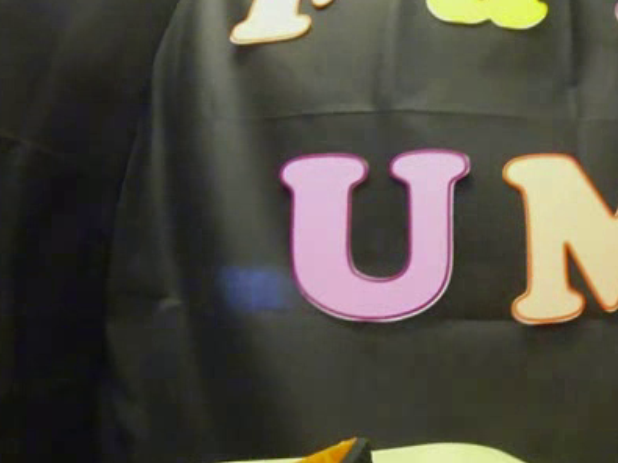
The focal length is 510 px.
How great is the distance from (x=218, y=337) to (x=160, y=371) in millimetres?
146

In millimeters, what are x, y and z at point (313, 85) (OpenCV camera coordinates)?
(-5, -278, 817)

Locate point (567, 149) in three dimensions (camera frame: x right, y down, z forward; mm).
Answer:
(392, -148, 678)

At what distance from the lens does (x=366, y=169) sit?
30.06 inches

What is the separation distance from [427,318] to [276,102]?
1.565 ft

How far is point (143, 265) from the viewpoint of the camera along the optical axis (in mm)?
861

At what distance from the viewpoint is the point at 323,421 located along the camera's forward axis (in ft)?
2.42

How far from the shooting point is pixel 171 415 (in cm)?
81.7

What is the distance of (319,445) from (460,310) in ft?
1.12

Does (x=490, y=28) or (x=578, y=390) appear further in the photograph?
(x=490, y=28)

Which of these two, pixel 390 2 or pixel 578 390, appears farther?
pixel 390 2

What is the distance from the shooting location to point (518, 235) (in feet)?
2.23

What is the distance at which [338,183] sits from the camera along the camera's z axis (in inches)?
30.50

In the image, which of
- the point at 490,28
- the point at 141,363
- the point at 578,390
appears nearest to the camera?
the point at 578,390

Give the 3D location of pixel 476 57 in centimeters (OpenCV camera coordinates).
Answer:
(26.0, -33.3, 74.3)

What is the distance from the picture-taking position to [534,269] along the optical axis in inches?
26.10

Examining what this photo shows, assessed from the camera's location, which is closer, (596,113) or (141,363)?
(596,113)

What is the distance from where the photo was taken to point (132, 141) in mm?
903

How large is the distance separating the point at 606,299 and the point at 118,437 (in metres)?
0.90

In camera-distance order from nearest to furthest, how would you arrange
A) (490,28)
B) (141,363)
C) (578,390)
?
(578,390) < (490,28) < (141,363)

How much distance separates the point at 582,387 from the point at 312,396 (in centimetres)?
41.8

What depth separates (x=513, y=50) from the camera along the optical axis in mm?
726

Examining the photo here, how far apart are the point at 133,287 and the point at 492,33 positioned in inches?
31.46
